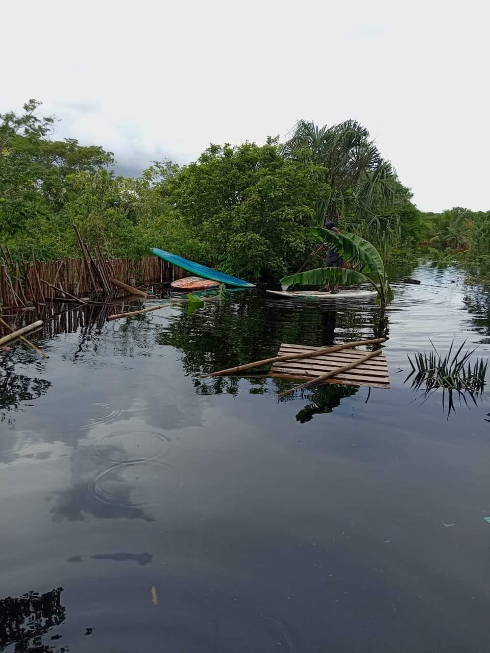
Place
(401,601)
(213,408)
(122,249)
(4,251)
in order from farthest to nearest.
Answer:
1. (122,249)
2. (4,251)
3. (213,408)
4. (401,601)

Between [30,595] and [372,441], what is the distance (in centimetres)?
354

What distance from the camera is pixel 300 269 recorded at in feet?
68.3

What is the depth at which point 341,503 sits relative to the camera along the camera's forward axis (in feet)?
13.1

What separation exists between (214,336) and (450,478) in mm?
6062

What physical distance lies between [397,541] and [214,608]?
147cm

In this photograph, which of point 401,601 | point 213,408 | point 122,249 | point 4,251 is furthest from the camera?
point 122,249

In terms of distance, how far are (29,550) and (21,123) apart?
31.5 meters

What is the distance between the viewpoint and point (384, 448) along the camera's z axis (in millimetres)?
5043

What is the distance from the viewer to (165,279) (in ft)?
68.8

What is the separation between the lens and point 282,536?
3.58m

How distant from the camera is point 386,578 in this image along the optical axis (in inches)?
125

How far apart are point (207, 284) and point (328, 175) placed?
10.3 meters

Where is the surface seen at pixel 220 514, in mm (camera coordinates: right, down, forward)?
(-193, 1501, 3811)

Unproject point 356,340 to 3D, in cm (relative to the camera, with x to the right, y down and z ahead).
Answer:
(228, 29, 979)

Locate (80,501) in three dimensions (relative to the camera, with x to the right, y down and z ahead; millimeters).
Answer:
(-1354, 1438, 3928)

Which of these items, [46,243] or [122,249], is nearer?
[46,243]

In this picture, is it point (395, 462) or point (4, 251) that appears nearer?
point (395, 462)

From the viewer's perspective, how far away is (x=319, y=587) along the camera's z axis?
308 cm

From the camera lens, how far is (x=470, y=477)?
14.7ft

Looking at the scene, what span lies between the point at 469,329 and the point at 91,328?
8.79 metres

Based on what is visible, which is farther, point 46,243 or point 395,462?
point 46,243

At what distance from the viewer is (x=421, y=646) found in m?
2.69
